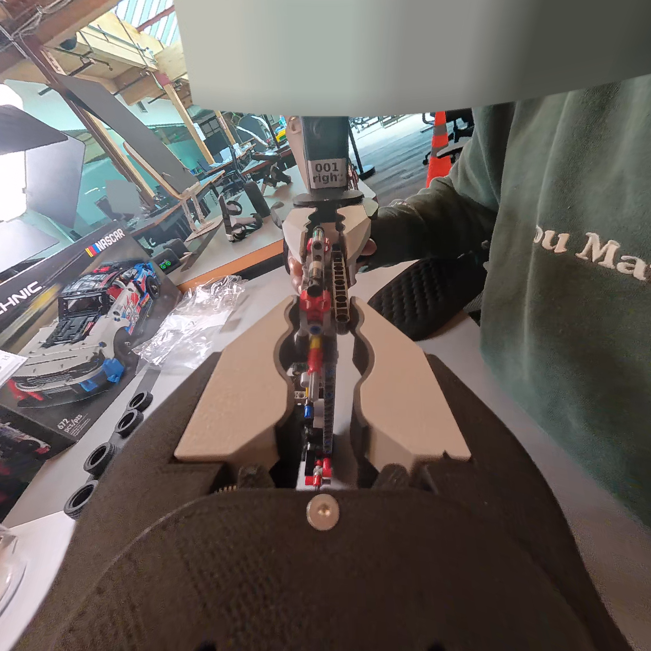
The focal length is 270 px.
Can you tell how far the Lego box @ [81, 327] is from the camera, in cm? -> 52.1 centimetres.
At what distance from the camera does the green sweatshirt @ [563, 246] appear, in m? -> 0.188 metres.
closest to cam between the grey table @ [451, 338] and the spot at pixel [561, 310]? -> The spot at pixel [561, 310].
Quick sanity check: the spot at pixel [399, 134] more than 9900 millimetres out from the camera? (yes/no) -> No.
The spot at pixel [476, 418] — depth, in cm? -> 7.3 centimetres.
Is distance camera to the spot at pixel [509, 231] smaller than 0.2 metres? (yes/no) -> No.
